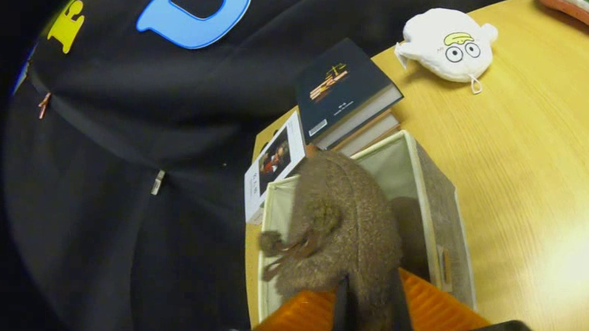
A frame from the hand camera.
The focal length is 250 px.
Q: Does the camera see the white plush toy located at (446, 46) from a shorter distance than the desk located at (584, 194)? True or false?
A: false
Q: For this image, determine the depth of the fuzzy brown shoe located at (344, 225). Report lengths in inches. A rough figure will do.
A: 5 inches
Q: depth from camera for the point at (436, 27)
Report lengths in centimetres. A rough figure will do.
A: 32 centimetres
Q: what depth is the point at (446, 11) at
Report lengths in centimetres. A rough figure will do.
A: 32 centimetres
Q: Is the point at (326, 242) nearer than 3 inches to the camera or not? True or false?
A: false
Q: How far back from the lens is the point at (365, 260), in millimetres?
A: 123 millimetres
